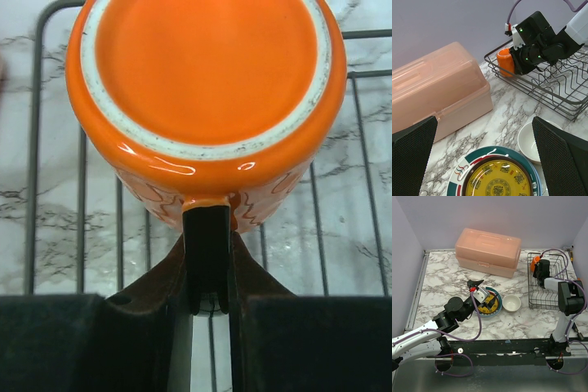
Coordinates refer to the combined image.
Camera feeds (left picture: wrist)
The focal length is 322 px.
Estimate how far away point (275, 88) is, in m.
0.086
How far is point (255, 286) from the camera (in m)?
0.085
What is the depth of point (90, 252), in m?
0.191
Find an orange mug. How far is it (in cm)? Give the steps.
Location: (208, 106)
Edge pixels: (75, 115), (337, 115)
Apparent span = 337 - 75 = 262 px
Actual span: about 7.1 cm
Depth = focal length * actual span / apparent span = 322 * 7.1 / 262 = 8.7 cm
